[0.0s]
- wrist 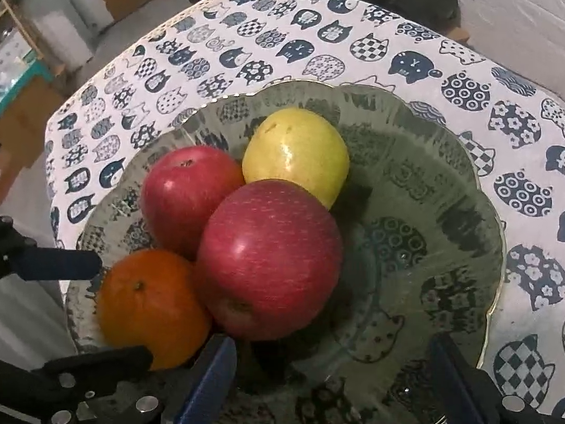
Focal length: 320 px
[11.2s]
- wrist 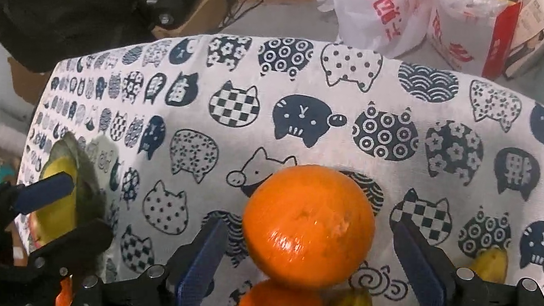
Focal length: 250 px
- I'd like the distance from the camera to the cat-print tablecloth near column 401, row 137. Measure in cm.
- 14.7 cm
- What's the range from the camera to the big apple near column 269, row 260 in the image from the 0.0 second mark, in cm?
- 12.4 cm
